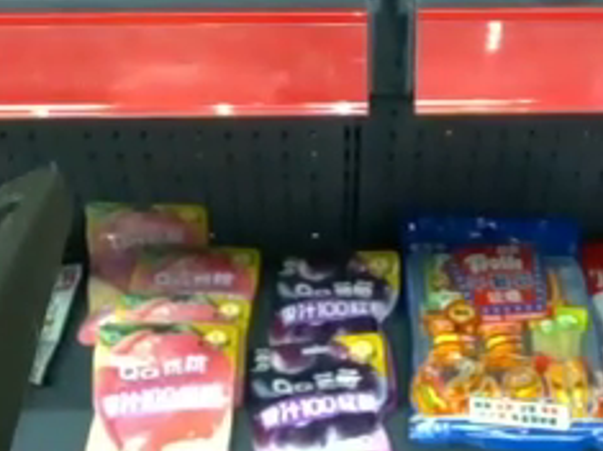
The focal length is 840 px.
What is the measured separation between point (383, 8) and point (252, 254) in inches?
18.15

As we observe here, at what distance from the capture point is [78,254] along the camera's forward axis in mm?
791

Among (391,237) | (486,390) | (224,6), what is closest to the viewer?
(224,6)

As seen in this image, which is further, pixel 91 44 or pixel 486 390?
pixel 486 390

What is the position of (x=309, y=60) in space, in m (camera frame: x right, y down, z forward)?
(0.004, -0.063, 0.321)

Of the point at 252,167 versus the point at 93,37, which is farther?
the point at 252,167

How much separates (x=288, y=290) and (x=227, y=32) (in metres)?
0.44

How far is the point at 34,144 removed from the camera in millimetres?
725

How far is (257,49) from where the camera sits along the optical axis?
1.049 feet

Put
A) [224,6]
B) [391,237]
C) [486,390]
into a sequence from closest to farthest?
1. [224,6]
2. [486,390]
3. [391,237]

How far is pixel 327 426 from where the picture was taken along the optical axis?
0.63 meters

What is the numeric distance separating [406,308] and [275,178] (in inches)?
6.43

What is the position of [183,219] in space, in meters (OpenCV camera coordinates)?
(-0.105, -0.006, 0.778)

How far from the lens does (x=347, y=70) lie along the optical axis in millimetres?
322

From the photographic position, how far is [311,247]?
2.632 ft

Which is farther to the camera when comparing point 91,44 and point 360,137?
point 360,137

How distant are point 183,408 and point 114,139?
9.36 inches

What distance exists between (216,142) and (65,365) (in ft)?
0.73

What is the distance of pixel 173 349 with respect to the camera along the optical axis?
2.172 feet

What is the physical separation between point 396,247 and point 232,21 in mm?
511

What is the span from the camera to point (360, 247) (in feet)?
2.64

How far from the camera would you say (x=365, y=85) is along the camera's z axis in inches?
12.75

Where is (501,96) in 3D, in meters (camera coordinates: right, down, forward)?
(0.078, -0.050, 0.320)
